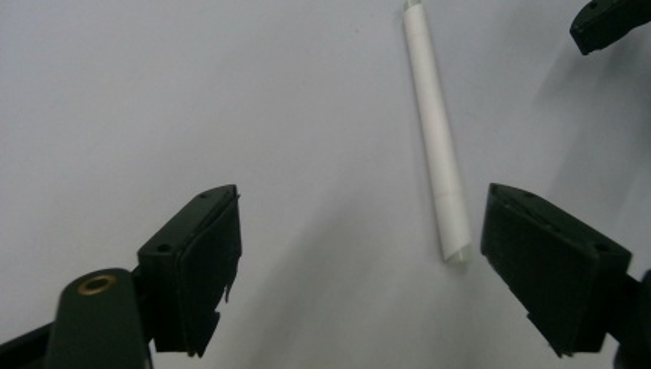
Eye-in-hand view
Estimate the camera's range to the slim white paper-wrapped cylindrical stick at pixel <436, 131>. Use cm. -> 16.4 centimeters
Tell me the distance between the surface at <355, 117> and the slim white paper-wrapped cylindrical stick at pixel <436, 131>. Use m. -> 0.041 meters
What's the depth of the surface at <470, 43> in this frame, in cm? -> 18.6 centimeters
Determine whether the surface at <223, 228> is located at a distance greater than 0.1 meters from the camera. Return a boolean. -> false
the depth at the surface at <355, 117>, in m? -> 0.171 meters
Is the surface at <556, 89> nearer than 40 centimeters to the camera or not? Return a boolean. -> true
